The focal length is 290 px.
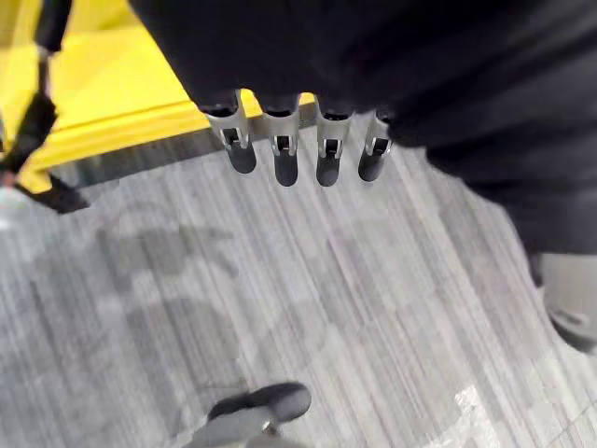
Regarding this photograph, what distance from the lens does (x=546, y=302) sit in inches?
3.60

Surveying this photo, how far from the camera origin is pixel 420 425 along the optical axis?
0.59 metres

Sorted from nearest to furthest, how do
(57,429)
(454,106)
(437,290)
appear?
(454,106)
(57,429)
(437,290)

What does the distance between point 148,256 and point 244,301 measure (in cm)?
20.4

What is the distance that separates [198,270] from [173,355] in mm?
161

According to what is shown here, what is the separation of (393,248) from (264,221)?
293 mm

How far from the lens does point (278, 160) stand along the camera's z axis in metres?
0.17

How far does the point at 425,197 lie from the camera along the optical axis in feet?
2.32

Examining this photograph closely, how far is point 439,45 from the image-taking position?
0.05 m

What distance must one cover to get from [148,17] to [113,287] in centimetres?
59.6

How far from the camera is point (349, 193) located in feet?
2.18

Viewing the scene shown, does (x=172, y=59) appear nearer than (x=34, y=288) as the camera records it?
Yes

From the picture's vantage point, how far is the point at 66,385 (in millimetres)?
507

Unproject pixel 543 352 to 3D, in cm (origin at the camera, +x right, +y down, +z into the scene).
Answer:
(55.5, 25.7, 68.3)

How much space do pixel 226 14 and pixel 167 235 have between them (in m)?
0.57

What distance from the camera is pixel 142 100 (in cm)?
38.1

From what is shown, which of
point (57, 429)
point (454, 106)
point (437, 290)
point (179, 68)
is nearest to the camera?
point (454, 106)

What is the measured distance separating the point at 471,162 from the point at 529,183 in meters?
0.01

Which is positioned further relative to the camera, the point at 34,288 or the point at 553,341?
the point at 553,341

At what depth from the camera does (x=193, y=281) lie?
56.8cm

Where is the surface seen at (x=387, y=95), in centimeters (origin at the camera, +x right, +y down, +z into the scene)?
(1.8, -3.2, 6.4)

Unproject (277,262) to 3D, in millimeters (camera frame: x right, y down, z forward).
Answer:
(-60, 42, 600)

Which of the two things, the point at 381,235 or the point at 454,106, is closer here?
the point at 454,106
